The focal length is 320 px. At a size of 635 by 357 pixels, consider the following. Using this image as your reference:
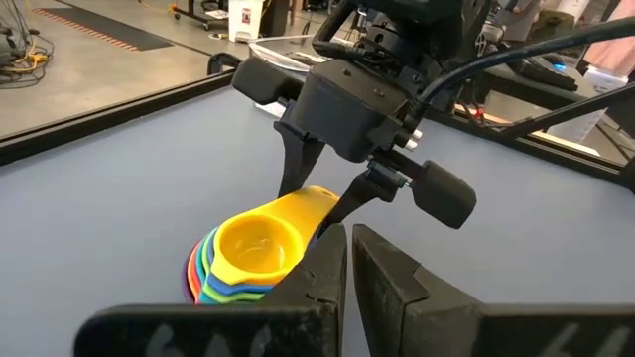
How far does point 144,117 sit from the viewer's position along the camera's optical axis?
43.3 cm

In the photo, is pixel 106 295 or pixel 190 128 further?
pixel 190 128

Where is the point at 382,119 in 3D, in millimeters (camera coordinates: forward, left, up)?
(149, -29, 29)

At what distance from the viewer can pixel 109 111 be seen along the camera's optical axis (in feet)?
1.292

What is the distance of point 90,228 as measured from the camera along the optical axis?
0.266 meters

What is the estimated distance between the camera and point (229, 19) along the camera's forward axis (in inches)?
145.27

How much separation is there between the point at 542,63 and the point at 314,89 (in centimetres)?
107.0

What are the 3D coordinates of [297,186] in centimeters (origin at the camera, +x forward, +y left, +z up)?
(25.1, 1.8, -0.4)

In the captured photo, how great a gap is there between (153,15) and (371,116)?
4930 millimetres

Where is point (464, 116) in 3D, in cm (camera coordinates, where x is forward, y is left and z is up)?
(65.2, -29.4, 13.3)

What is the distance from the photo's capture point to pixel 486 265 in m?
0.330

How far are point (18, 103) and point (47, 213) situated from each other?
2.314 metres

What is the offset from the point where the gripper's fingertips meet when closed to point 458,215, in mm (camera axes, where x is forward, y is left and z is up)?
(84, -74, -2)

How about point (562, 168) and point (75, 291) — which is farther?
point (562, 168)

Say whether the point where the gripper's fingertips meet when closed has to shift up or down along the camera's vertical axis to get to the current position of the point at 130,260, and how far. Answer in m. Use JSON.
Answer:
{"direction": "down", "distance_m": 0.043}

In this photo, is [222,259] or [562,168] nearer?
[222,259]

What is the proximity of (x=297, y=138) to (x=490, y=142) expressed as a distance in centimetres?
52.6

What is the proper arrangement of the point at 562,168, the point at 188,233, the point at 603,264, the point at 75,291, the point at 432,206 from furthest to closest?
the point at 562,168, the point at 603,264, the point at 188,233, the point at 75,291, the point at 432,206

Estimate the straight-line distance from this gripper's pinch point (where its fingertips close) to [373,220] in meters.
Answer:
0.249

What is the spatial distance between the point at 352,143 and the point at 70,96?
2584 mm

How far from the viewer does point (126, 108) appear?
40.9 cm

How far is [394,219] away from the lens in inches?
14.26

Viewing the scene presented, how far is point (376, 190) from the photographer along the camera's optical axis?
212mm

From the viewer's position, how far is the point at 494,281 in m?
0.314

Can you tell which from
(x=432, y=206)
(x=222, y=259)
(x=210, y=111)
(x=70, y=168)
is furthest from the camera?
(x=210, y=111)

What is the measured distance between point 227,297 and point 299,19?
541.5 centimetres

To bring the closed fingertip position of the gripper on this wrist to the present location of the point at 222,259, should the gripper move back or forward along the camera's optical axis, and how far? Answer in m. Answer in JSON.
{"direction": "forward", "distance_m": 0.064}
